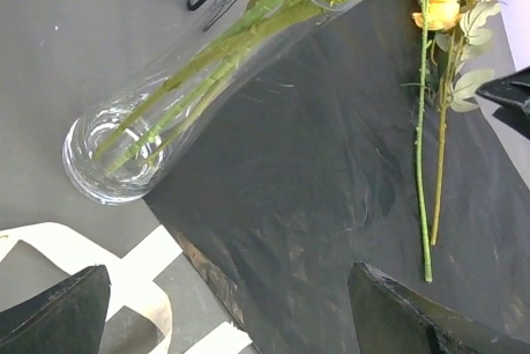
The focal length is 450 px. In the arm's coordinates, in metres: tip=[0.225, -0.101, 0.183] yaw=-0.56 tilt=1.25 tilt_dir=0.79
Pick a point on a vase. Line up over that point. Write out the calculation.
Vase: at (127, 140)
Spot straight below the gripper: (83, 315)
Error right in the image ≈ 0.001 m
Error up in the image ≈ 0.098 m
Image right, in the arm's axes = (cos(yaw), sin(yaw)) = (cos(-0.56), sin(-0.56)) = (0.847, -0.531)
Image up, in the arm's axes = (-sin(yaw), cos(yaw)) = (0.531, 0.847)
Move = error right × image right + error up × image up = 0.001 × (0.847, -0.531) + 0.098 × (0.531, 0.847) = (0.053, 0.082) m
Goal = tip + move = (0.225, -0.101) + (0.053, 0.082) = (0.278, -0.019) m
Length of the move = √(0.053² + 0.082²) = 0.098 m
Lined up before moving (within 0.02 m)? 0.098 ≥ 0.02, so no
